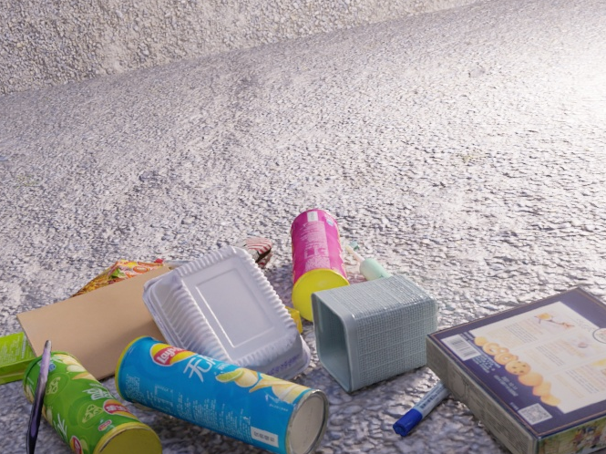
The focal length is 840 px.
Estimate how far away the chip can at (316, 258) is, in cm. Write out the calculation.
Edge pixels: (311, 209), (311, 322)
Actual span across the line of sight ≈ 14.7 cm
Apparent span = 322 - 209 = 113 px
Depth = focal length * actual span / apparent span = 840 * 14.7 / 113 = 109.3 cm
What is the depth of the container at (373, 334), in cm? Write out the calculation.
Edge pixels: (314, 327), (437, 327)
Actual span across the line of sight ≈ 13.2 cm
Apparent span = 437 - 314 = 123 px
Depth = focal length * actual span / apparent span = 840 * 13.2 / 123 = 90.1 cm
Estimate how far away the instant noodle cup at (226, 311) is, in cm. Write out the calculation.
Edge pixels: (221, 248), (292, 378)
Actual span across the line of sight ≈ 16.1 cm
Apparent span = sqrt((292 - 221)^2 + (378 - 248)^2) = 148 px
Depth = focal length * actual span / apparent span = 840 * 16.1 / 148 = 91.4 cm
